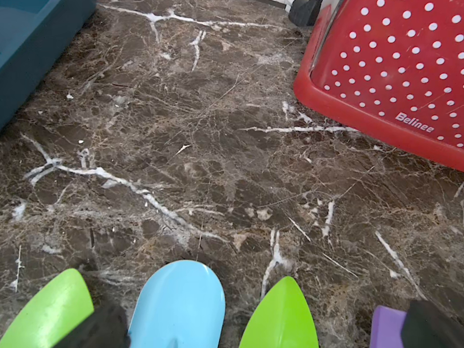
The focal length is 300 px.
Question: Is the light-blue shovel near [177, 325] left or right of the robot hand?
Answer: Going by the photo, left.

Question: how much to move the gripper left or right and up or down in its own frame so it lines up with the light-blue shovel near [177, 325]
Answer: The gripper should go 2.9 inches to the left and 5.6 inches down.

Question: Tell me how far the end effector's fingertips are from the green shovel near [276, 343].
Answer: I'd put it at 7.5 inches.

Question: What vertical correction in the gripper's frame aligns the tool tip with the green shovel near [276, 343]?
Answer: The up/down offset of the green shovel near [276, 343] from the tool axis, in gripper coordinates, is 6.5 inches down.

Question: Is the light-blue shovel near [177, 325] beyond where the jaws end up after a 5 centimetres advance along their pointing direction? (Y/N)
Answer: Y

